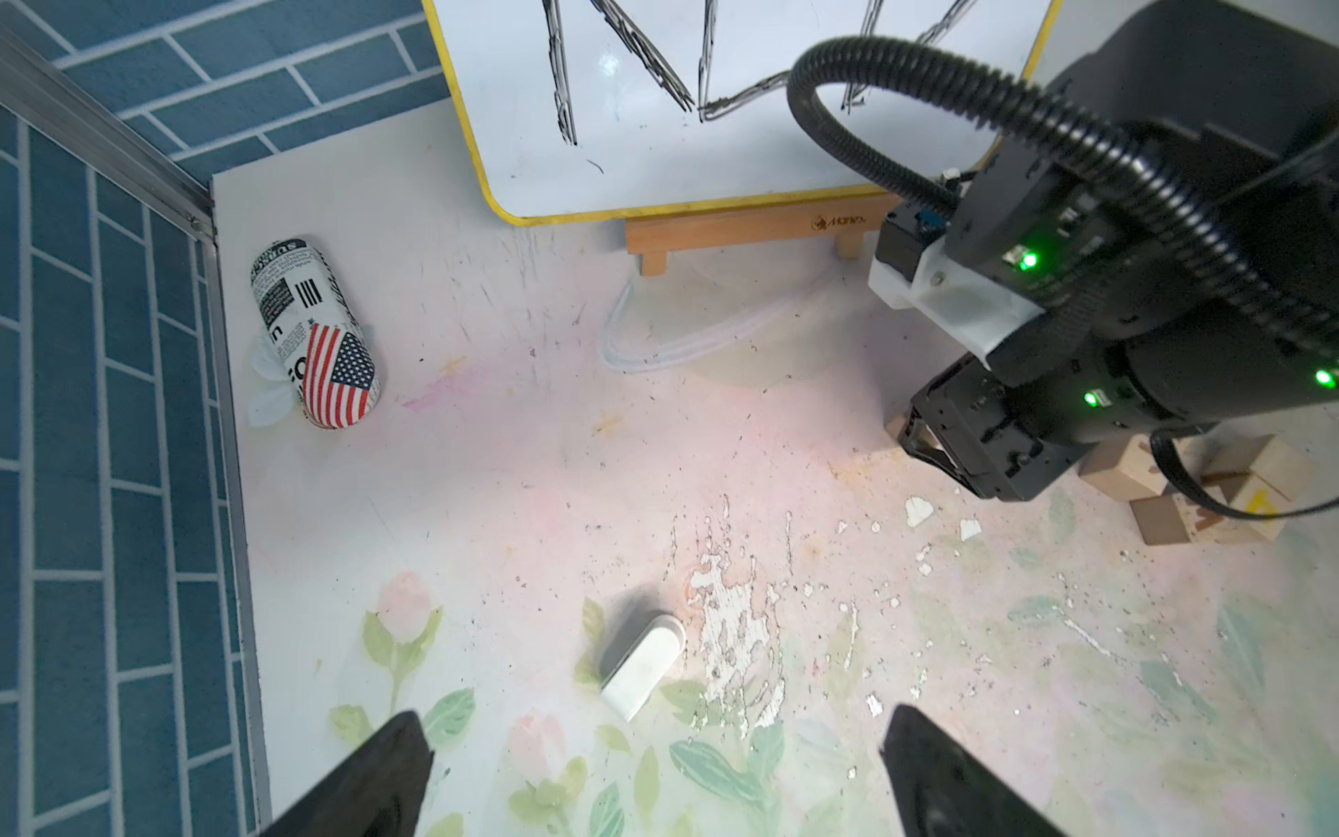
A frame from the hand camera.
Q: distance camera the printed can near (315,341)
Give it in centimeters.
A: approximately 35.2 cm
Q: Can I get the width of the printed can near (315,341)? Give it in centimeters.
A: approximately 6.4 cm
